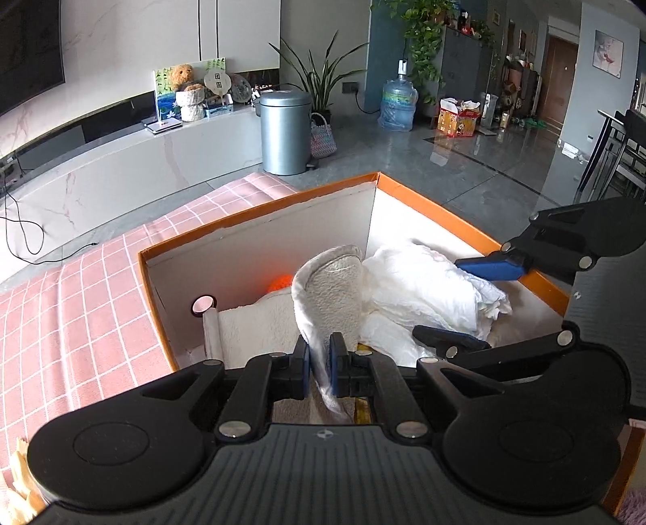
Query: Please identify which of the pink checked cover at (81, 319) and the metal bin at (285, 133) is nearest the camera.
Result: pink checked cover
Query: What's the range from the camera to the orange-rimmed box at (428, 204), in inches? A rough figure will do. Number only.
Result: 9
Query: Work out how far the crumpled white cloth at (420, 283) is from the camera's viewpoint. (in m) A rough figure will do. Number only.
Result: 0.20
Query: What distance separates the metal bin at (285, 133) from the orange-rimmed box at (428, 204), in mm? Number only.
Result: 1242
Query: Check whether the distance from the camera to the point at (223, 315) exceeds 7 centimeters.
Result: yes
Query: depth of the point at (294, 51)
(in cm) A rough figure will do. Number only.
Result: 150
